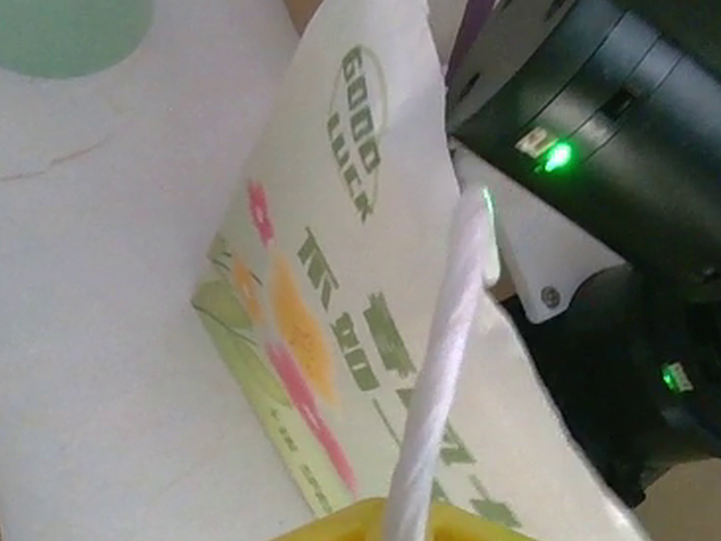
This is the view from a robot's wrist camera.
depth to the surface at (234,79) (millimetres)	430
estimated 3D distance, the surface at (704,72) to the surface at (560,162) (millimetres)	26
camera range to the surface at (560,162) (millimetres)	128
